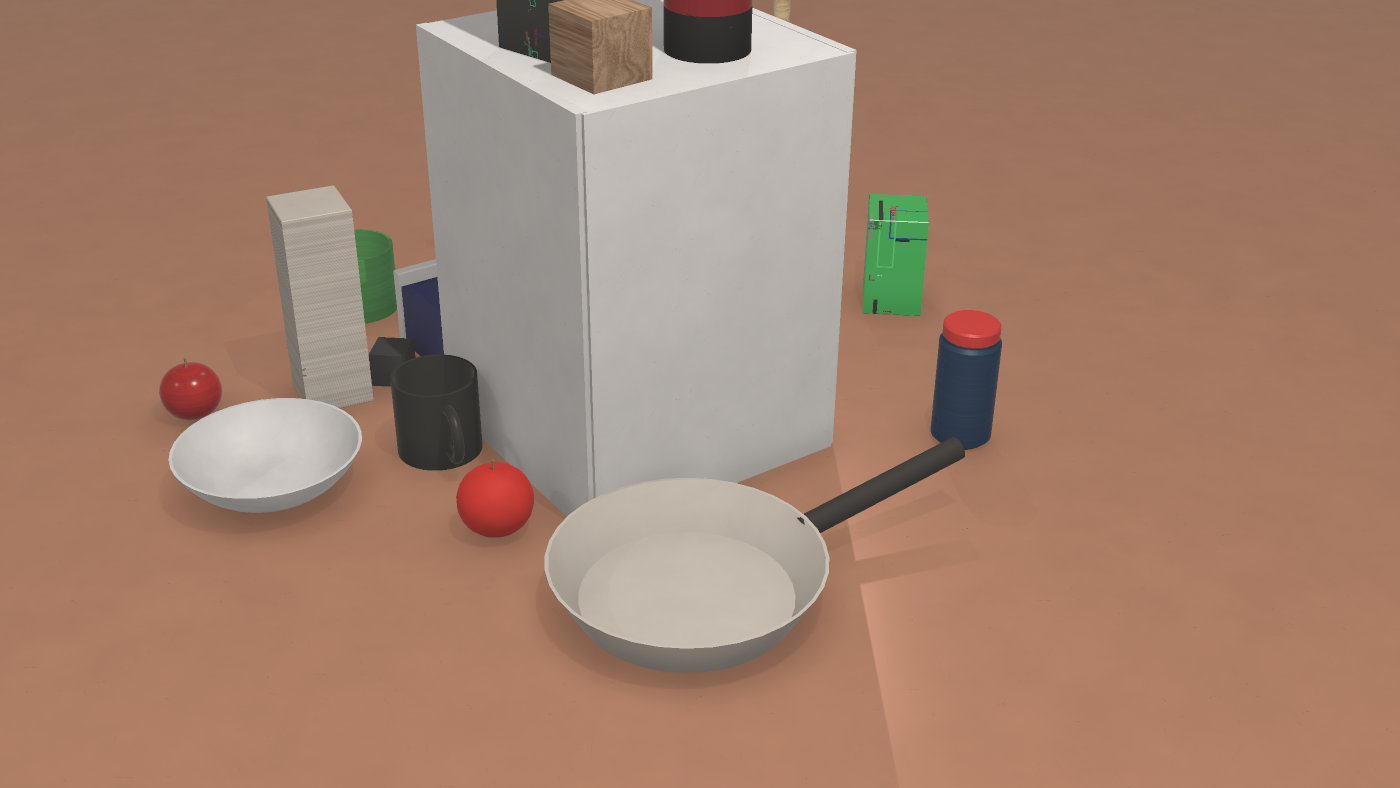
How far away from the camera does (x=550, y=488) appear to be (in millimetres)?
1454

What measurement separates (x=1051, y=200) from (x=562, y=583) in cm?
105.5

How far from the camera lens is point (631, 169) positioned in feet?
4.130

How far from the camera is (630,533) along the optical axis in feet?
4.599

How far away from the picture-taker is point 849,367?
1.687m

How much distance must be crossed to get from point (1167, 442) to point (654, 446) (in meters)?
0.532

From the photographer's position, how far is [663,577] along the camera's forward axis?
135.6cm

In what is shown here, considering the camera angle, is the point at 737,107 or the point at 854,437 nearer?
the point at 737,107

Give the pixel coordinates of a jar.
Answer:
[966, 378]

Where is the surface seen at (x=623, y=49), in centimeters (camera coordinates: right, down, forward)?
(-6.1, -27.6, 125.0)

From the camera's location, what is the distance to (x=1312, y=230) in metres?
2.007

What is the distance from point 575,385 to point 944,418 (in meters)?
0.395

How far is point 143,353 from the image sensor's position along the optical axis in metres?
1.702

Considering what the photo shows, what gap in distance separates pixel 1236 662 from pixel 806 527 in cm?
37.0

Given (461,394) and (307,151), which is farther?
(307,151)

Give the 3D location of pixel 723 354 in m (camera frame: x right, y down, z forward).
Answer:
(0.021, -0.036, 1.408)

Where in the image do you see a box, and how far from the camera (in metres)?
(895, 254), 1.755 metres

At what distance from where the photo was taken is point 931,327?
176.9cm

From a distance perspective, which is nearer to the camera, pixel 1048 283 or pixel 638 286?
pixel 638 286
